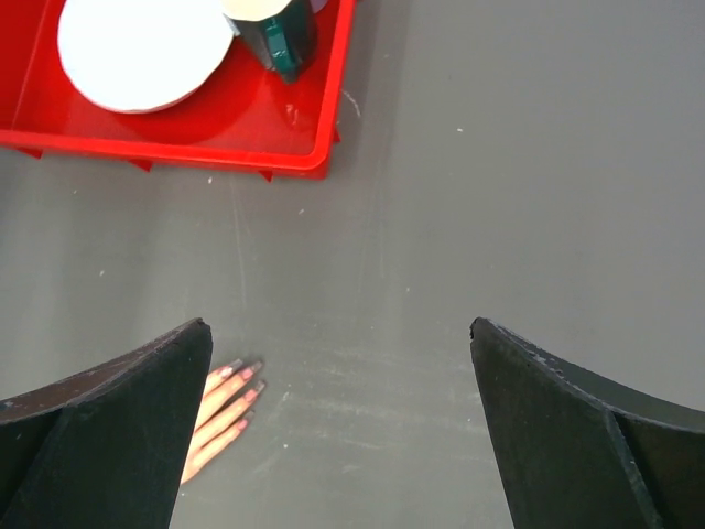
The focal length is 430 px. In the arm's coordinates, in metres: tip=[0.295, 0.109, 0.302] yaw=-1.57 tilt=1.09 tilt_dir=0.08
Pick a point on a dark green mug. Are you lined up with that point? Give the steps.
Dark green mug: at (282, 39)
Spot straight below the gripper: (386, 350)
Error right in the image ≈ -0.084 m
Error up in the image ≈ 0.268 m
Image right, in the arm's axes = (cos(yaw), sin(yaw)) = (cos(-1.57), sin(-1.57)) = (0.001, -1.000)
Image up, in the arm's axes = (-sin(yaw), cos(yaw)) = (1.000, 0.001)
Move = error right * image right + error up * image up = -0.084 * (0.001, -1.000) + 0.268 * (1.000, 0.001) = (0.268, 0.084) m
Goal = tip + move = (0.295, 0.109) + (0.268, 0.084) = (0.563, 0.193) m
Length of the move = sqrt(0.268^2 + 0.084^2) = 0.281 m
Lined up (within 0.02 m)? 0.281 >= 0.02, so no
